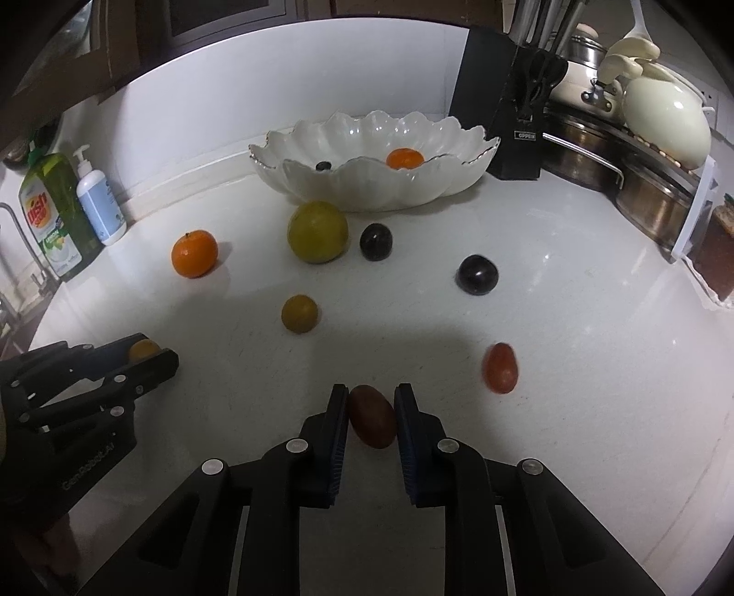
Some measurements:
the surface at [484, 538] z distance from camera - 1.6 in
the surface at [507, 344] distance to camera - 5.7 in
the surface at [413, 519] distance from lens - 3.9 in
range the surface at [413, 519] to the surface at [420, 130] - 17.5 in
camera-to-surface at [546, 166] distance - 14.6 in
